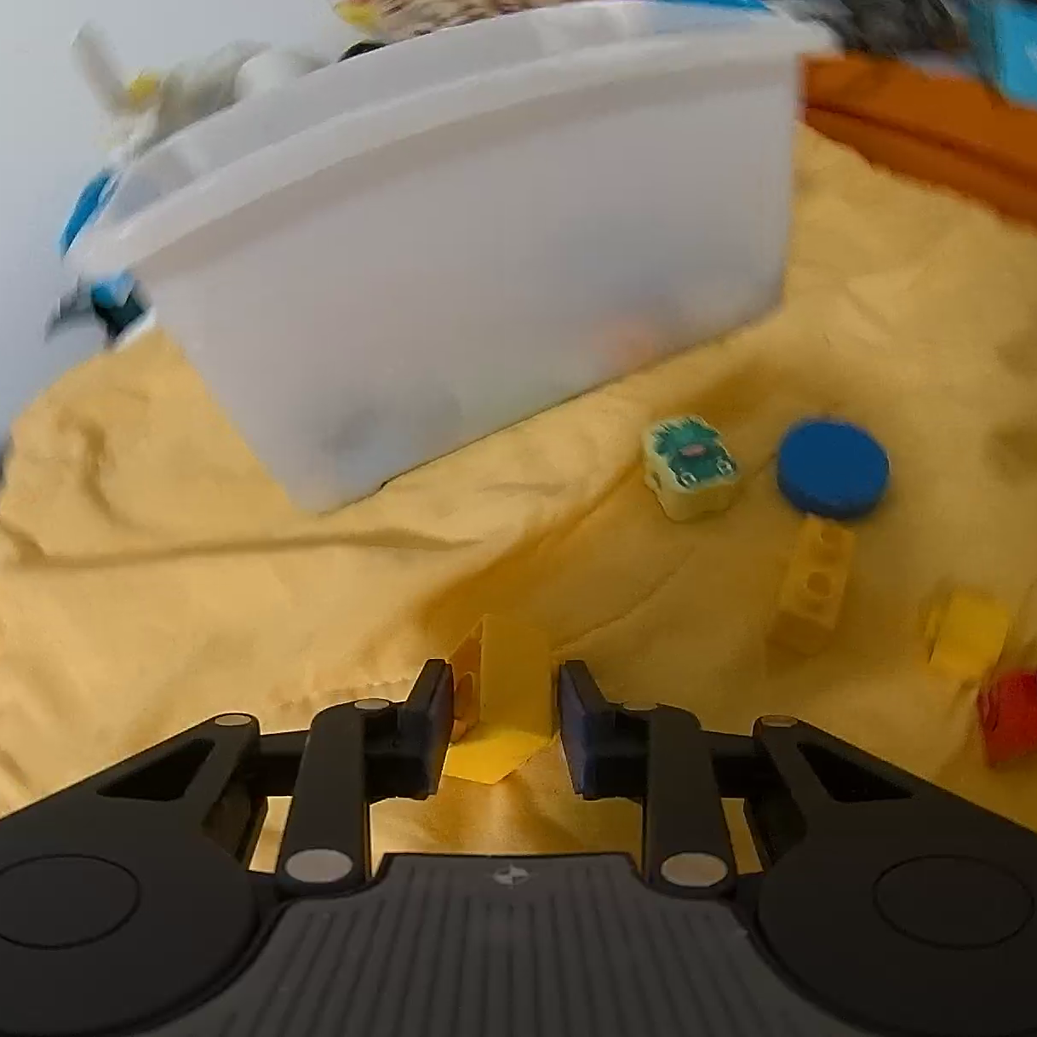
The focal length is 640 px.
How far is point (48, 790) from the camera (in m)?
0.167
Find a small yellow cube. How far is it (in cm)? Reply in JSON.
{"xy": [965, 637], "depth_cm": 12.7}
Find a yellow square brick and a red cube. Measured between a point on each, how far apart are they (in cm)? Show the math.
Yellow square brick: pixel (506, 670), depth ≈ 13.8 cm
Red cube: pixel (1029, 714), depth ≈ 10.4 cm
Gap in the image plane ≈ 12.1 cm
Depth gap = 13.8 − 10.4 = 3.4 cm
Straight-line distance = √(gap in the image plane² + depth gap²) = √(12.1² + 3.4²) = 12.6 cm
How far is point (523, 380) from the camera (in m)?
0.227
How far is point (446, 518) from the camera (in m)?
0.212
